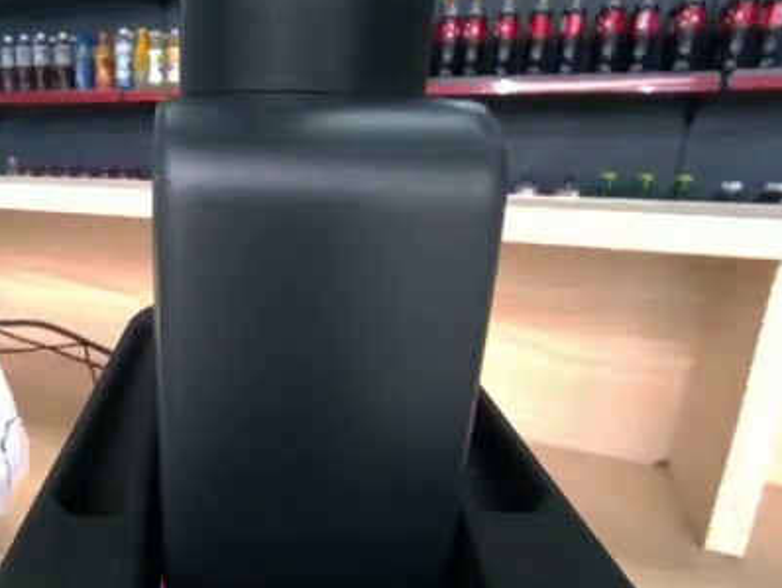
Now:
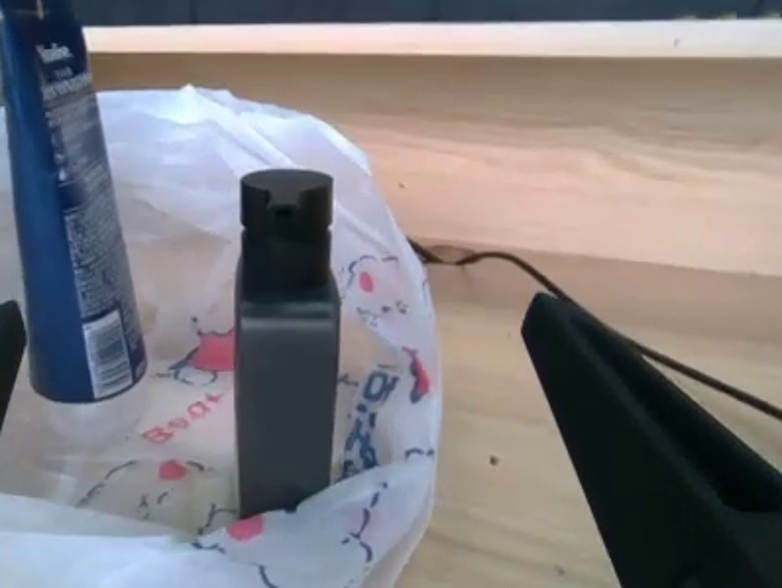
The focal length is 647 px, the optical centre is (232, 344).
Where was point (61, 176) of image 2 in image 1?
out of view
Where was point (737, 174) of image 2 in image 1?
hidden
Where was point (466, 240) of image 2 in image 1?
hidden
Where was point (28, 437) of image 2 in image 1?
out of view
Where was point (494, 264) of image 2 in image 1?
hidden
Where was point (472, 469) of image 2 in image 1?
out of view
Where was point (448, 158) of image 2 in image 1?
hidden
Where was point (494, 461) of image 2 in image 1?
out of view
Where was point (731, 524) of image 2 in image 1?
on the gripper
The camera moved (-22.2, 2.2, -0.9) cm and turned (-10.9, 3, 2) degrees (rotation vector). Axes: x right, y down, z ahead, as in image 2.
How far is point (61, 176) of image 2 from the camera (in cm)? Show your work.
In image 1: out of view, so can't triangulate
Depth ≈ 24.4 cm
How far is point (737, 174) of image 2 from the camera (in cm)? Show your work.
In image 1: hidden, so can't triangulate
Depth ≈ 47.0 cm
